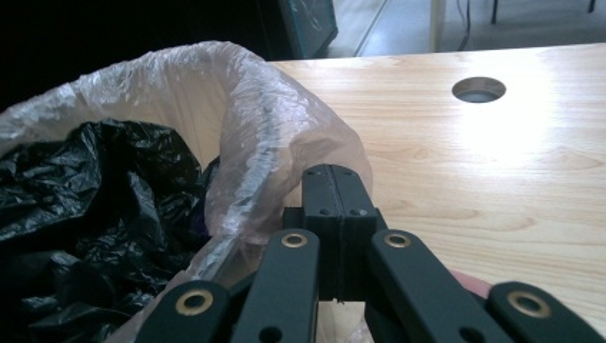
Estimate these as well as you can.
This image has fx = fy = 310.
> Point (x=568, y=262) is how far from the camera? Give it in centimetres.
18.8 cm
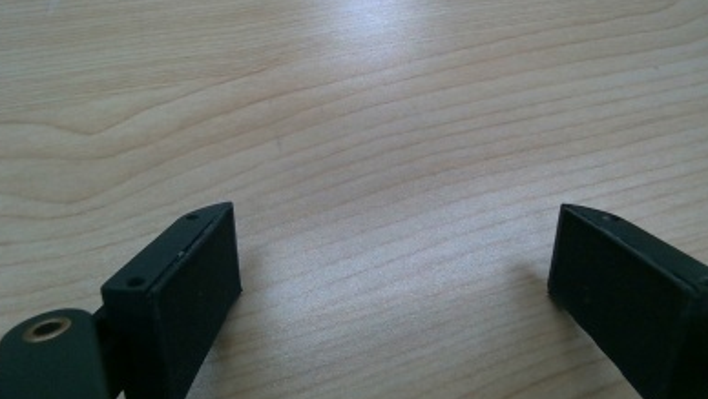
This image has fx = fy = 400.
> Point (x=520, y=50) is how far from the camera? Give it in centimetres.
14.4 cm
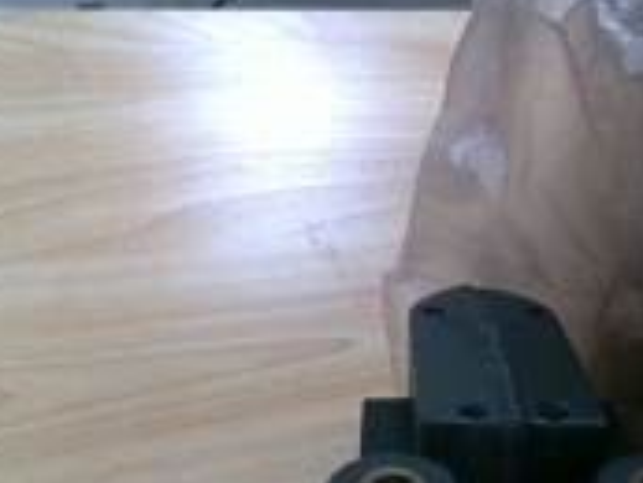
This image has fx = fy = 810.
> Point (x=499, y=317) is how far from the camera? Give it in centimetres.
10.8 cm
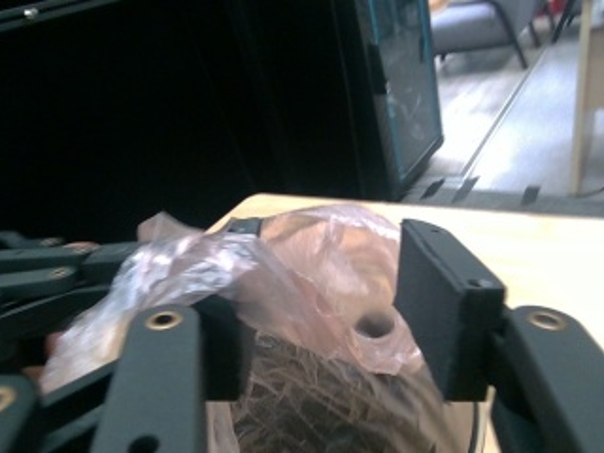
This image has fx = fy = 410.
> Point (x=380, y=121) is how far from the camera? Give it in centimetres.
150.0 cm
